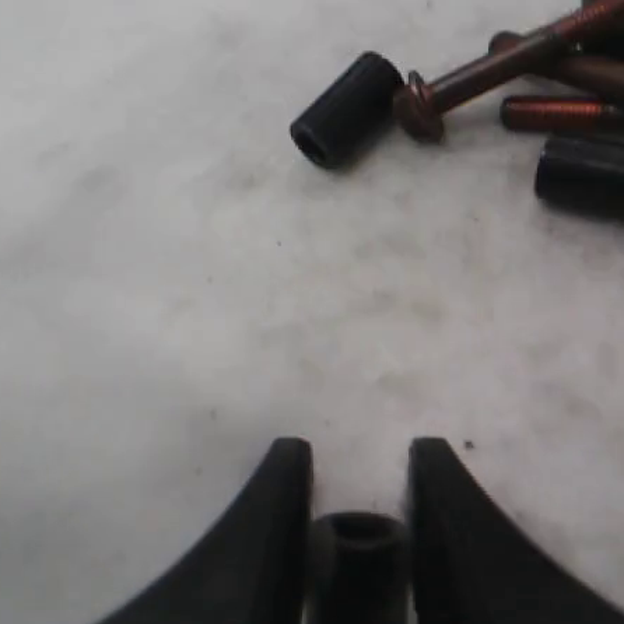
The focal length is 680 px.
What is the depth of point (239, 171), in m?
0.212
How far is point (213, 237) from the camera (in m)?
0.201
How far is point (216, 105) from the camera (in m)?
0.230
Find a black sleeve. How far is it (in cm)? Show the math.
Location: (357, 561)
Endpoints: (308, 587), (408, 592)
Span in the image = √((408 − 308)² + (592 − 587)²) = 100 px
Real span ≈ 1.5 cm
Depth = focal length × real span ÷ span in the image = 680 × 1.5 ÷ 100 = 10.2 cm
